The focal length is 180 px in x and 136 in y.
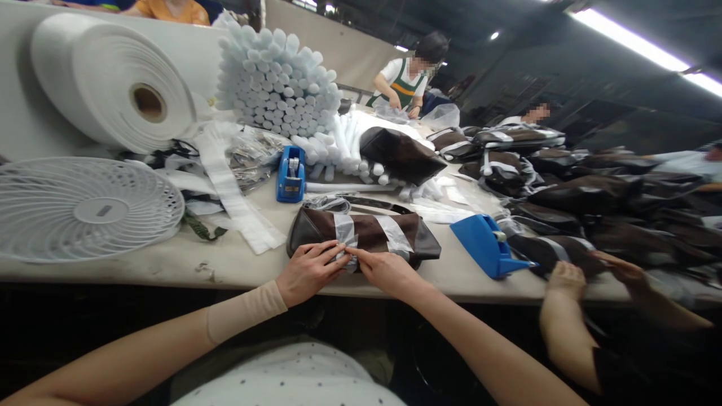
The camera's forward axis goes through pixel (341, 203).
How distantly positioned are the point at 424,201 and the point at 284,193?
48.3 cm

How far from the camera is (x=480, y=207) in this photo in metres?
0.744

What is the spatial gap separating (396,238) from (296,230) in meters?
0.215

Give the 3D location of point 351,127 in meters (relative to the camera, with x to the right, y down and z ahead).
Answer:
(0.038, -0.375, 0.671)

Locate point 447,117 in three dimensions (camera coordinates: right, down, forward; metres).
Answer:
(0.913, -0.987, 1.560)

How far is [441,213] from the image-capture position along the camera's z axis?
624mm

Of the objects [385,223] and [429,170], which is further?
[429,170]

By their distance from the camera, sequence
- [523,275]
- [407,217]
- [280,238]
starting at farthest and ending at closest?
[523,275] > [407,217] > [280,238]

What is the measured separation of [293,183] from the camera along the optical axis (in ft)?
1.445

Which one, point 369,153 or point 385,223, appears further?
point 369,153

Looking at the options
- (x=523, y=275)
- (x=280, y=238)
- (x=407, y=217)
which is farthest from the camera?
(x=523, y=275)

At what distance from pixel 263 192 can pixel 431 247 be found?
1.485 ft

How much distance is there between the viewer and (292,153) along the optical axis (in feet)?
1.723

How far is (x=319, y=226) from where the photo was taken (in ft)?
1.241

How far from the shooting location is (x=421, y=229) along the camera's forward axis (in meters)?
0.454

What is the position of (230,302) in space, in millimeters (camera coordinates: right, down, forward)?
(-160, 191, 262)

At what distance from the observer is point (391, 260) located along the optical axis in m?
0.294

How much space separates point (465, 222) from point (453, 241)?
3.62 inches

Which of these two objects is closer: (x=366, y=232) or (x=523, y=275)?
(x=366, y=232)

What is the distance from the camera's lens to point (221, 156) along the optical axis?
0.426 meters

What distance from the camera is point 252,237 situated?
37.7 centimetres

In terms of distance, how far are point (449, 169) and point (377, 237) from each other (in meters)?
0.803

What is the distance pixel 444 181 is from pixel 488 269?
0.512m
